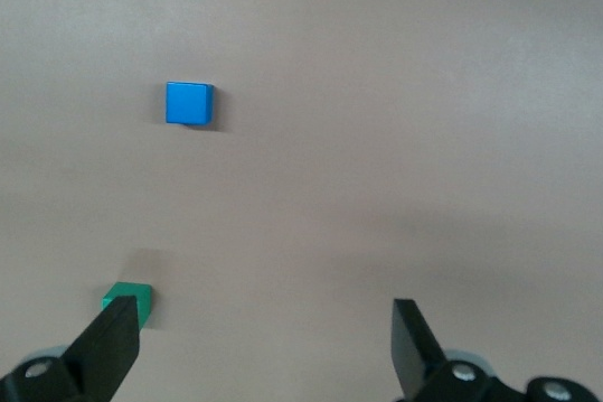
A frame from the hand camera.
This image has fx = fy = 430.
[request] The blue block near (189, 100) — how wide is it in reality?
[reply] About 2.2 in.
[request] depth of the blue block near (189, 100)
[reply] About 20.8 in.
